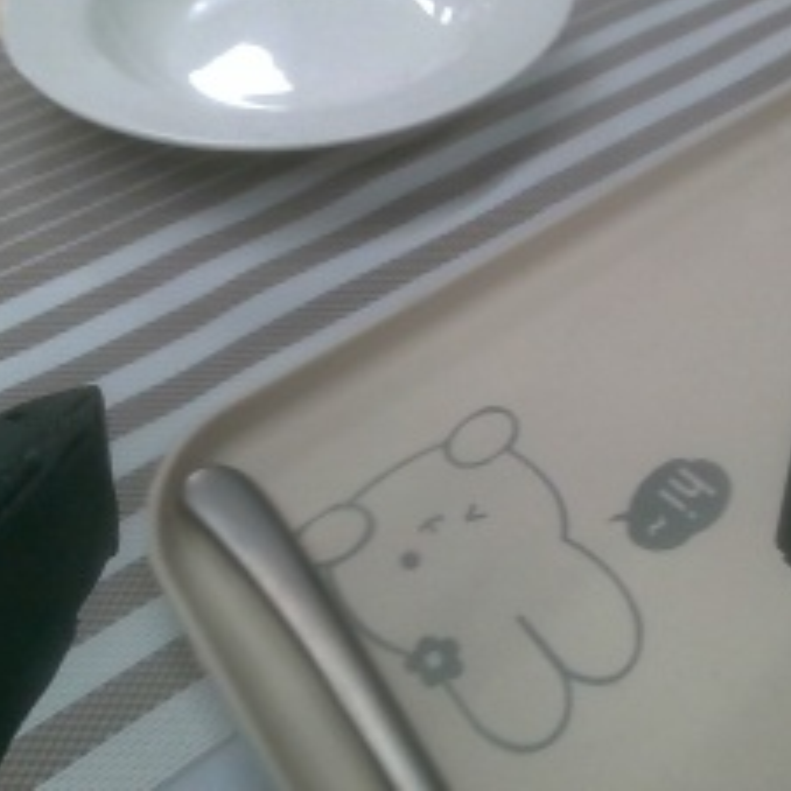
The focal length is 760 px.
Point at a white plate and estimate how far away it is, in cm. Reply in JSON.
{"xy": [208, 47], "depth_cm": 30.0}
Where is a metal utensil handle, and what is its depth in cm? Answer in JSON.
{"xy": [229, 502], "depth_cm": 18.8}
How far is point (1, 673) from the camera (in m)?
0.069
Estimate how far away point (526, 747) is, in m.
0.159
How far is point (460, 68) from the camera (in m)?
0.254
